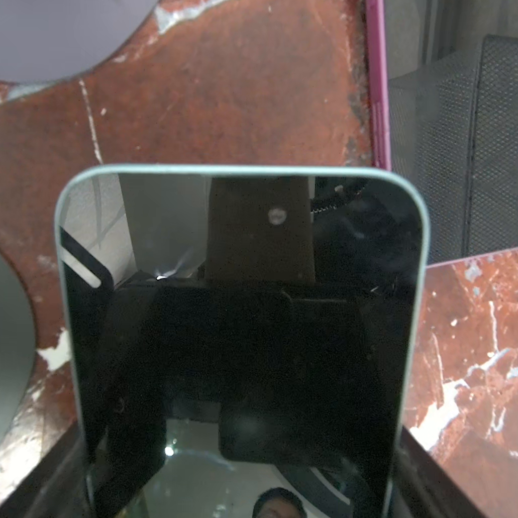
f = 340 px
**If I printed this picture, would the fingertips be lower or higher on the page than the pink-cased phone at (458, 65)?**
The fingertips are lower in the picture.

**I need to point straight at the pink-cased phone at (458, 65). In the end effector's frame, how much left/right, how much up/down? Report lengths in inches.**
It's 2.9in to the right and 3.3in up.

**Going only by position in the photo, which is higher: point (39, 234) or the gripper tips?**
Point (39, 234) is higher in the photo.

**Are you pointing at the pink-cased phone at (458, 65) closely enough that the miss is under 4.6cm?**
No

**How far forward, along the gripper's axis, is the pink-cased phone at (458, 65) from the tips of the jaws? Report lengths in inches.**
2.5in from the fingertips.

